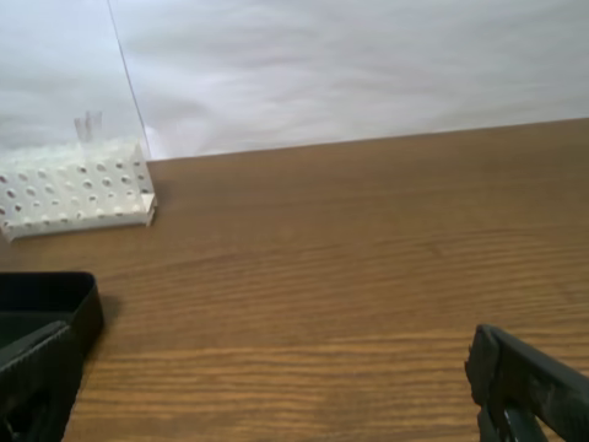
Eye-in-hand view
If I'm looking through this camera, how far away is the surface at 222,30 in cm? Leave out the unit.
53.4
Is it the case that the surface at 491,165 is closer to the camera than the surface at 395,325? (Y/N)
N.
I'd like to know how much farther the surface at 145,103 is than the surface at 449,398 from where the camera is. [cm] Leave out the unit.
31.9
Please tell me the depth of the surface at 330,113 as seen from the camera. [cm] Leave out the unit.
60.2
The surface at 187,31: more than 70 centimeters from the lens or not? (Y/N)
N.
